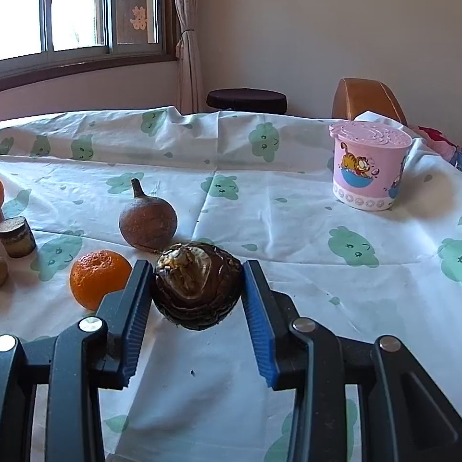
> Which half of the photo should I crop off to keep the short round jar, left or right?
right
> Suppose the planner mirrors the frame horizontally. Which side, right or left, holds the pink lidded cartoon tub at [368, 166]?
left
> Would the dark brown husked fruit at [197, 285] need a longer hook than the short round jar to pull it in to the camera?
no
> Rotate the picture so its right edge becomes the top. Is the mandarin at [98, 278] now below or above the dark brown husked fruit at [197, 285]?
below
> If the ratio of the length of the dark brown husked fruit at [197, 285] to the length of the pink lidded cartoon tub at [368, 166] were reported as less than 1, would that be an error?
no
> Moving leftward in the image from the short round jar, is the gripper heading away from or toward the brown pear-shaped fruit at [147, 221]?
away from
